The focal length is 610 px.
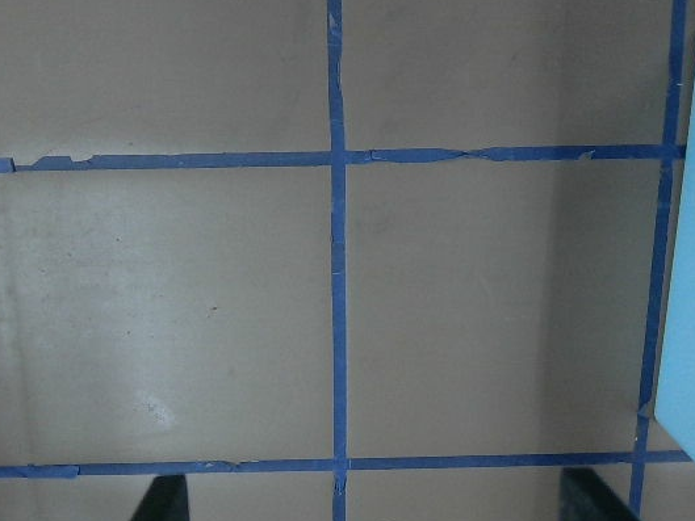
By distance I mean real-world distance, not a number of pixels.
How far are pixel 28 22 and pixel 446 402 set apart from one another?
1.331 ft

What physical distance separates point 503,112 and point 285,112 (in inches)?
6.03

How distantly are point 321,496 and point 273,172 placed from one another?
10.23 inches

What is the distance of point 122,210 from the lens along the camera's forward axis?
1.430ft

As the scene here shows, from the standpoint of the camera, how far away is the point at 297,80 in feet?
1.391

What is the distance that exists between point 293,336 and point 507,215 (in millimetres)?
182

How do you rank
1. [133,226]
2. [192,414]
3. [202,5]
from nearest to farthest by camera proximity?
[202,5] → [133,226] → [192,414]

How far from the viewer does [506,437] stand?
0.485m

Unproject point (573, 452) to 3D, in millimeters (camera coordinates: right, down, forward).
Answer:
(179, 152, 490)

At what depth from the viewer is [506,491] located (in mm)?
494

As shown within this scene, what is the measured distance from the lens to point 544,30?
0.425 meters

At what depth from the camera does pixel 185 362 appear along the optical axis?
0.461 m

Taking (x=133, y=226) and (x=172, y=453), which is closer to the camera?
(x=133, y=226)

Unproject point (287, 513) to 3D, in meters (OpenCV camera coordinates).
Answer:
(-0.049, 0.205, 0.490)

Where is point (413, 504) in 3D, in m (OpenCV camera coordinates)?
(0.053, 0.197, 0.493)

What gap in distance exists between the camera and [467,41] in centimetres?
42.4

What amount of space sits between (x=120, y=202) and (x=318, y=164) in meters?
0.145

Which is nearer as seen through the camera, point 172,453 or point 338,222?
point 338,222

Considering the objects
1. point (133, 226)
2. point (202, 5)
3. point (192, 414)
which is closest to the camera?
point (202, 5)

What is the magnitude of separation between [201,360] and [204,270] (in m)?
0.070

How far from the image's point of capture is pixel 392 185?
442 millimetres

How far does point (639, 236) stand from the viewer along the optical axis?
45.8 centimetres
